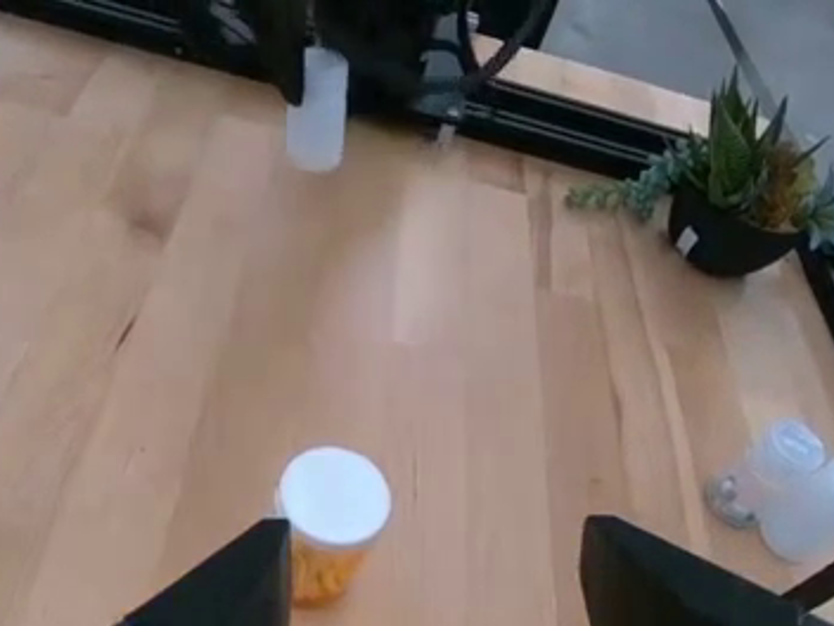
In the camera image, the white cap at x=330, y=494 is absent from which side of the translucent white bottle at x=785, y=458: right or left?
right
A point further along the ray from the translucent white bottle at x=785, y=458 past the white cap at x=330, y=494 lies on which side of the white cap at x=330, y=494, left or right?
left
